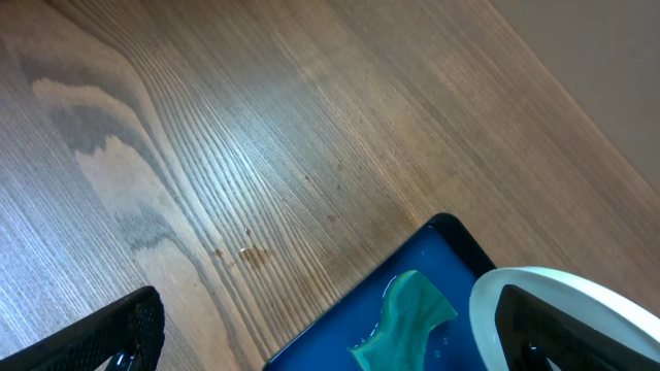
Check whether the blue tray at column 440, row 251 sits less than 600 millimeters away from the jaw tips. yep
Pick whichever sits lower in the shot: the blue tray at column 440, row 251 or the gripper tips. the gripper tips
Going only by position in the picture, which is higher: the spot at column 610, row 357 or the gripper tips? the gripper tips
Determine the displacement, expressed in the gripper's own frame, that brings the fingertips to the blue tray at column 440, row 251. 133 millimeters to the right, 176 millimeters down and 256 millimeters forward
